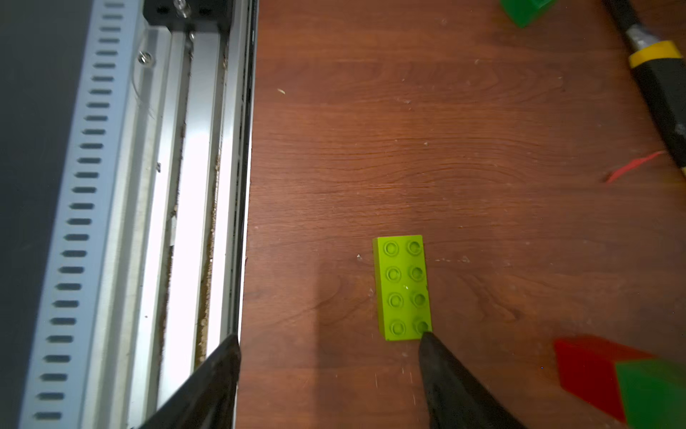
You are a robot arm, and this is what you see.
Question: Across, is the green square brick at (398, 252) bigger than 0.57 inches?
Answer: yes

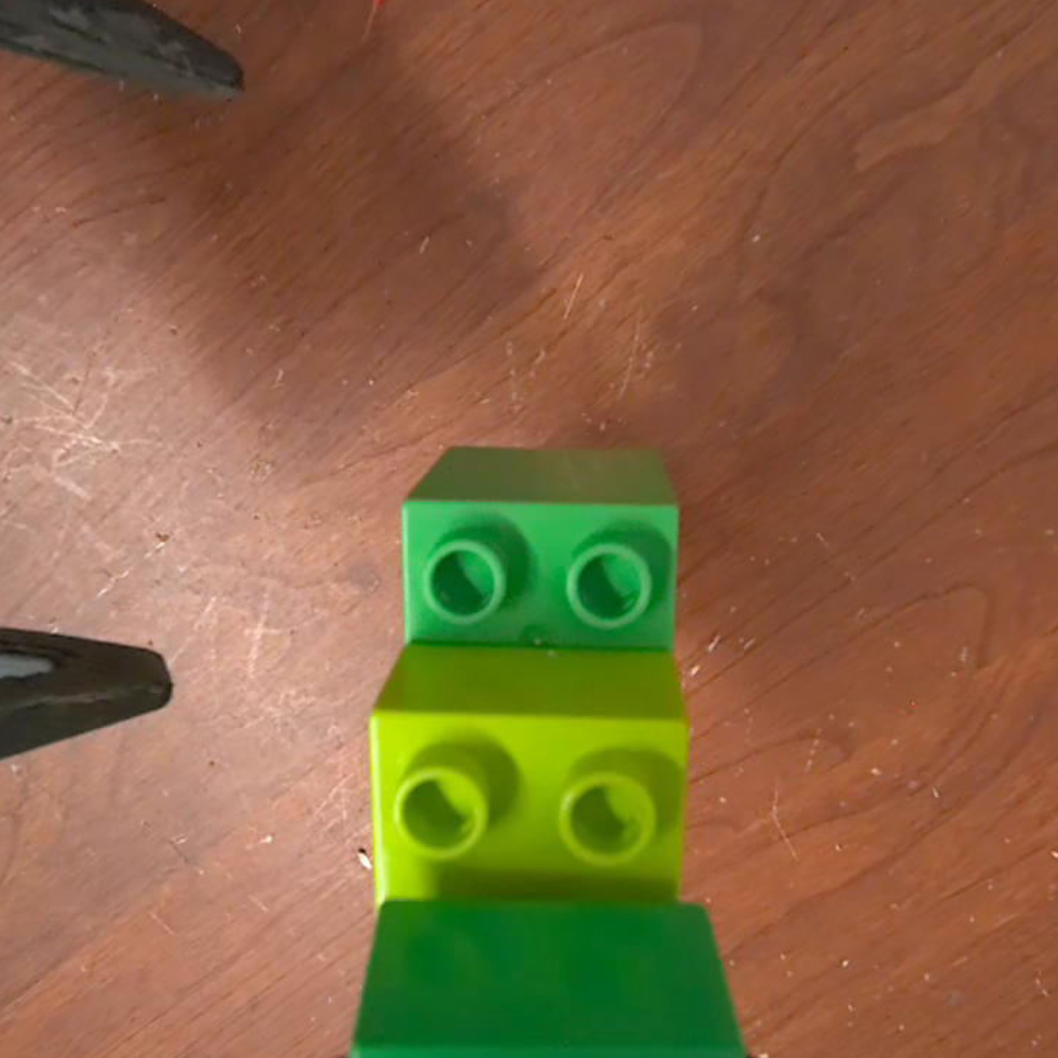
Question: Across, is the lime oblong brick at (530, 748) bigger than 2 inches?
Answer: no

